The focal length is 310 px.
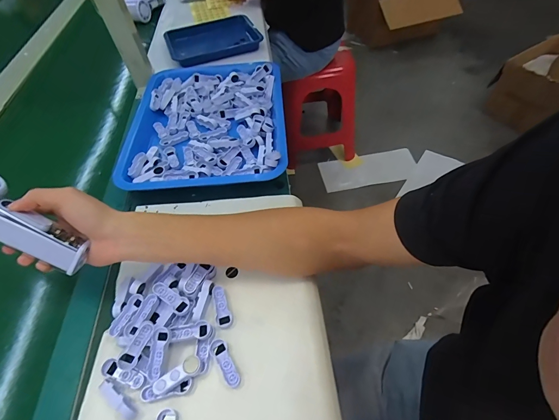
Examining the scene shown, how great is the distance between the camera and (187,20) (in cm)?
85.6

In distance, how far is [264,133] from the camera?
0.52 m

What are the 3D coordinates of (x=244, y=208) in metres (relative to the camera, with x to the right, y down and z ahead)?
(-0.052, -0.002, 0.465)

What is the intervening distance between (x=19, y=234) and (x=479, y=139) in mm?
1518

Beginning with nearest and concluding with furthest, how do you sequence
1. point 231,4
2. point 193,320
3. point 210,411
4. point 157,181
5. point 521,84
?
point 210,411, point 193,320, point 157,181, point 231,4, point 521,84

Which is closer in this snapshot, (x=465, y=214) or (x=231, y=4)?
(x=465, y=214)

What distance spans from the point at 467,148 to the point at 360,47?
1.18 meters

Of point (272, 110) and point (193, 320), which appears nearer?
point (193, 320)

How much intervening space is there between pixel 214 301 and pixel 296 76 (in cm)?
98.7

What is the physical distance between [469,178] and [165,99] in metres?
0.54

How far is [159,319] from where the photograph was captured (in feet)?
1.14

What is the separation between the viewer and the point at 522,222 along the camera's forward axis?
0.711 feet

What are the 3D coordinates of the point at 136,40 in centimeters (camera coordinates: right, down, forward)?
(-27.2, -32.2, 59.1)

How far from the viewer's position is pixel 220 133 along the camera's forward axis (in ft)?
1.77

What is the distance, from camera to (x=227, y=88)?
59.6 cm

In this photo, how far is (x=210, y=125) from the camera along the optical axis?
1.813 ft

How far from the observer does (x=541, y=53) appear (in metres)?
1.48

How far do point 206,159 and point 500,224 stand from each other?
15.66 inches

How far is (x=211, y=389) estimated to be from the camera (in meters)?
0.32

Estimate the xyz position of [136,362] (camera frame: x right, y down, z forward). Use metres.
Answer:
(-0.148, 0.157, 0.321)

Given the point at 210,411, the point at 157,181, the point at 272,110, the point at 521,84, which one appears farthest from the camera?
the point at 521,84

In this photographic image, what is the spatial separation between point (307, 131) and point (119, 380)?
1.58 m

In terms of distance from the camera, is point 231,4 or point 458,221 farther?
point 231,4
